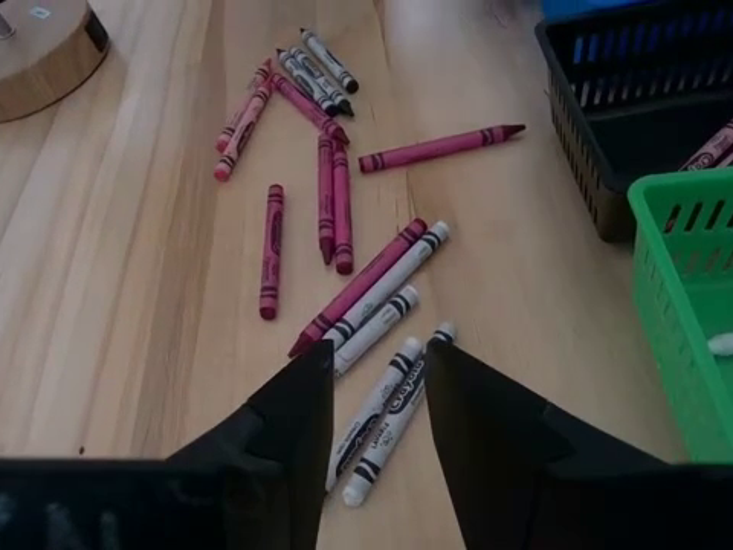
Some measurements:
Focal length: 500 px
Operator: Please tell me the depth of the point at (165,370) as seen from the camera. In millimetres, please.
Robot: 227 millimeters
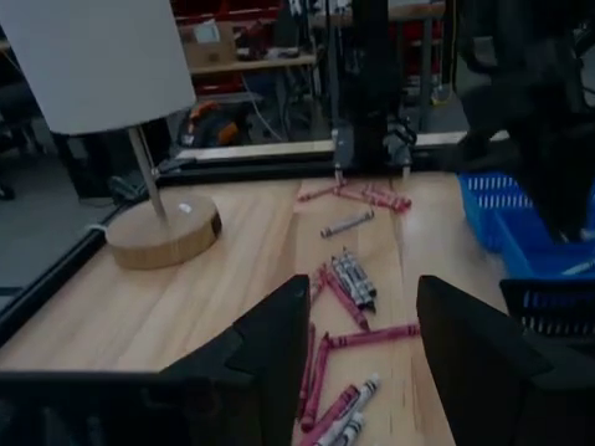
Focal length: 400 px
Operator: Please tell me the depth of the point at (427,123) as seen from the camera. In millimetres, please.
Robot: 3120 millimeters
